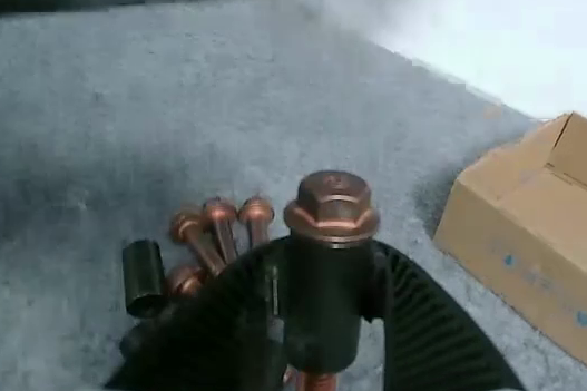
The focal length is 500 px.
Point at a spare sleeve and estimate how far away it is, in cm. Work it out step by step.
Position in the image: (144, 277)
Edge pixels: (142, 239), (148, 317)
Span in pixels = sqrt((148 - 142)^2 + (317 - 239)^2) = 78 px
True span: about 3.9 cm
Depth = focal length * true span / span in pixels = 500 * 3.9 / 78 = 25.0 cm
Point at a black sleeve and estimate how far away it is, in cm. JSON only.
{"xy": [321, 315], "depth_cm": 10.6}
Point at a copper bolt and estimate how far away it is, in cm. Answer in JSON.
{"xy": [335, 205], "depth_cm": 9.8}
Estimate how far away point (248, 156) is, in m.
0.34
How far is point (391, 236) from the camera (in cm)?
30.3
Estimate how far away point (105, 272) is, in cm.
24.5
